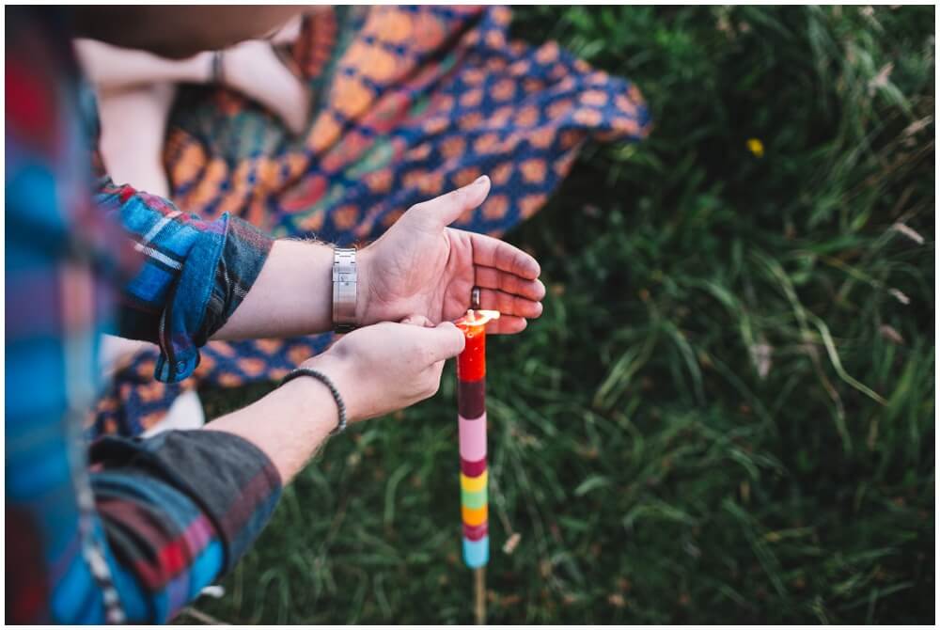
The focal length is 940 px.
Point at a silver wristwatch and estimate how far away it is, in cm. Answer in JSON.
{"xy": [344, 290], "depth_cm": 78.1}
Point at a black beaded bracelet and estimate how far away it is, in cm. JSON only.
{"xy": [329, 386], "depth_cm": 65.6}
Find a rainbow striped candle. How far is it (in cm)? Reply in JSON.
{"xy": [473, 437], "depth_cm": 80.1}
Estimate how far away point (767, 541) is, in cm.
97.1
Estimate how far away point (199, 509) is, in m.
0.569
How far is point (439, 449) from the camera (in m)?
1.024
